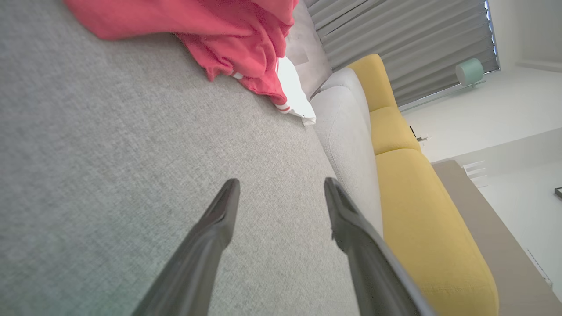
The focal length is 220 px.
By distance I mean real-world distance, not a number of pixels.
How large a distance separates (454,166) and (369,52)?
7.387 feet

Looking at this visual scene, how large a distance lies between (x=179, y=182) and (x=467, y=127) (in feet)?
8.579

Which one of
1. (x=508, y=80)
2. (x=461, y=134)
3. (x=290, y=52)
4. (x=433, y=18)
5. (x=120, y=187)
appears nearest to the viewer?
(x=120, y=187)

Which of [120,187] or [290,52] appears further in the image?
[290,52]

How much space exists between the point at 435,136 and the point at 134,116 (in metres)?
2.570

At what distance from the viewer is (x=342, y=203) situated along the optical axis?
8.6cm

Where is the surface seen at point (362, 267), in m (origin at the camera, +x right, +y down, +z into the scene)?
(0.025, 0.031, 0.066)

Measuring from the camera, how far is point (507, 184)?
153.2 cm

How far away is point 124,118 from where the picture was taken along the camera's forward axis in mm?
115

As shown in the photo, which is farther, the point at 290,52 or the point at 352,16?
the point at 352,16

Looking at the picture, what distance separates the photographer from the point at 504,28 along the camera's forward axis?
2.540m

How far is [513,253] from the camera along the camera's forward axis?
92.5cm

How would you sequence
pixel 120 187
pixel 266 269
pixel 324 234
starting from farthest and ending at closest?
1. pixel 324 234
2. pixel 266 269
3. pixel 120 187

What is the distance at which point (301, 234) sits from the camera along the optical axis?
0.743 feet

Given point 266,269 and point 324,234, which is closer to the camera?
point 266,269

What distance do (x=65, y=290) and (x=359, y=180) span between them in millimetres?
734

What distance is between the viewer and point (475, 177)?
1620mm

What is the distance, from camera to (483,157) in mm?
1615

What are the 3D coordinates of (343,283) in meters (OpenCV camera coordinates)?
(0.082, 0.152, 0.279)

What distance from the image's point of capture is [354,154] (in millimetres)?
766

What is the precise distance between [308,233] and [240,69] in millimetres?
182

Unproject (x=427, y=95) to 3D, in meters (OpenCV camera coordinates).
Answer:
(2.216, -1.093, 3.176)

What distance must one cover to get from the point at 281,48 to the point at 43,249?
24.1 centimetres
